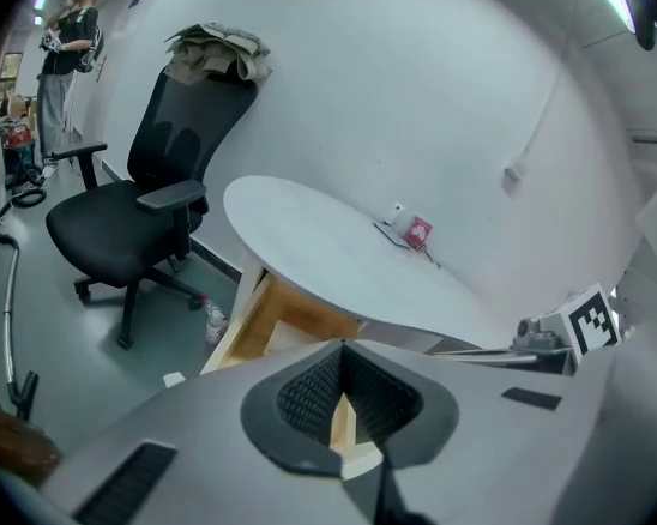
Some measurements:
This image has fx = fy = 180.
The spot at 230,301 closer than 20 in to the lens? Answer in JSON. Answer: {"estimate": false}
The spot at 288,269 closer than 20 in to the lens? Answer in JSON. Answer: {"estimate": true}
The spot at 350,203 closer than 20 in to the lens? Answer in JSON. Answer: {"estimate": false}
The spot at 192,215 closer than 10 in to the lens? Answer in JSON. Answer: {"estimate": false}
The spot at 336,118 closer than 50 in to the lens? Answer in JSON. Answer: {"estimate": true}
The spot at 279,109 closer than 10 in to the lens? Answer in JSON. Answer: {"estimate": false}
